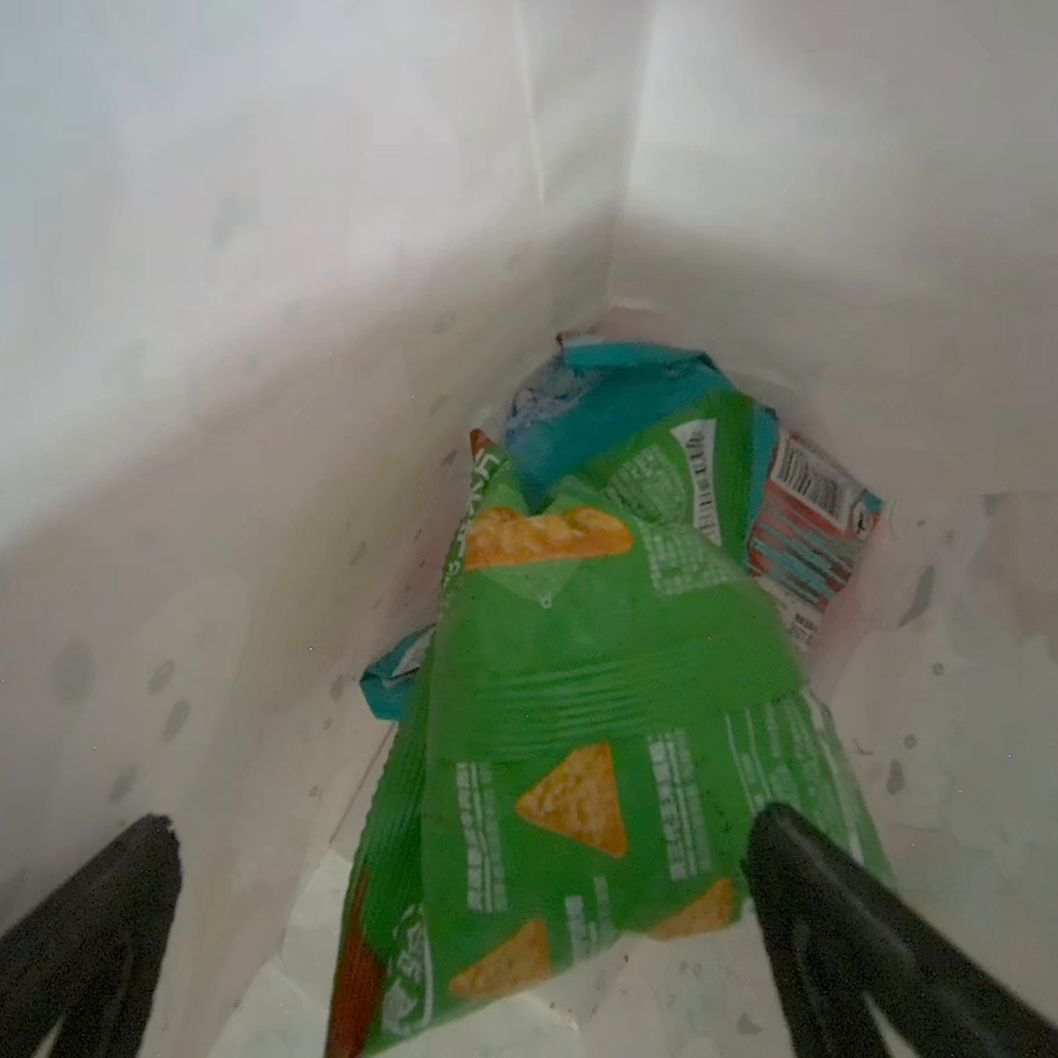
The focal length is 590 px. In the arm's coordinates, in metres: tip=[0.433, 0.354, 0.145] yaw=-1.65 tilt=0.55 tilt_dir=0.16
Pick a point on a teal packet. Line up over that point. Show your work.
Teal packet: pixel (593, 394)
Where the gripper would land: (467, 799)
Error right in the picture ≈ 0.029 m
Error up in the picture ≈ 0.083 m
Picture right, in the arm's axes = (cos(yaw), sin(yaw)) = (cos(-1.65), sin(-1.65)) = (-0.079, -0.997)
Picture up, in the arm's axes = (-sin(yaw), cos(yaw)) = (0.997, -0.079)
Move = error right * picture right + error up * picture up = 0.029 * (-0.079, -0.997) + 0.083 * (0.997, -0.079) = (0.080, -0.035) m
Goal = tip + move = (0.433, 0.354) + (0.080, -0.035) = (0.513, 0.319) m
Length of the move = sqrt(0.080^2 + (-0.035)^2) = 0.087 m
Lined up before moving (within 0.02 m)? 0.087 >= 0.02, so no
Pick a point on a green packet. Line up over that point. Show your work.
Green packet: pixel (602, 714)
Where the gripper would land: (467, 799)
Error right in the picture ≈ 0.025 m
Error up in the picture ≈ 0.015 m
Picture right, in the arm's axes = (cos(yaw), sin(yaw)) = (cos(-1.65), sin(-1.65)) = (-0.079, -0.997)
Picture up, in the arm's axes = (-sin(yaw), cos(yaw)) = (0.997, -0.079)
Move = error right * picture right + error up * picture up = 0.025 * (-0.079, -0.997) + 0.015 * (0.997, -0.079) = (0.013, -0.026) m
Goal = tip + move = (0.433, 0.354) + (0.013, -0.026) = (0.446, 0.328) m
Length of the move = sqrt(0.013^2 + (-0.026)^2) = 0.029 m
Lined up before moving (within 0.02 m)? 0.029 >= 0.02, so no
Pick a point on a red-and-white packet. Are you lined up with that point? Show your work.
Red-and-white packet: pixel (803, 540)
Where the gripper would land: (467, 799)
Error right in the picture ≈ 0.095 m
Error up in the picture ≈ 0.045 m
Picture right, in the arm's axes = (cos(yaw), sin(yaw)) = (cos(-1.65), sin(-1.65)) = (-0.079, -0.997)
Picture up, in the arm's axes = (-sin(yaw), cos(yaw)) = (0.997, -0.079)
Move = error right * picture right + error up * picture up = 0.095 * (-0.079, -0.997) + 0.045 * (0.997, -0.079) = (0.037, -0.098) m
Goal = tip + move = (0.433, 0.354) + (0.037, -0.098) = (0.470, 0.256) m
Length of the move = sqrt(0.037^2 + (-0.098)^2) = 0.105 m
Lined up (within 0.02 m)? 0.105 >= 0.02, so no
